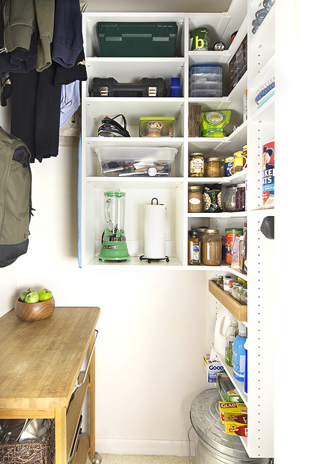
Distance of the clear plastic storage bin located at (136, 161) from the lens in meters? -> roughly 1.99 m
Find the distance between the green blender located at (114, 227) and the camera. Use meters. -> roughly 2.25 m
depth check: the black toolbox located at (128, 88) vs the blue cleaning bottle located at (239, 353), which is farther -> the black toolbox
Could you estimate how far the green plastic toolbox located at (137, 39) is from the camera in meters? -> roughly 1.94 m
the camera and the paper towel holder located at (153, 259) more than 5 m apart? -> no
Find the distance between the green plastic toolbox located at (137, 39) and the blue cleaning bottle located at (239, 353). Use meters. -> roughly 1.60 m
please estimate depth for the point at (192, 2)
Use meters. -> roughly 2.14 m
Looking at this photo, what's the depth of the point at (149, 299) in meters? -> roughly 2.33 m
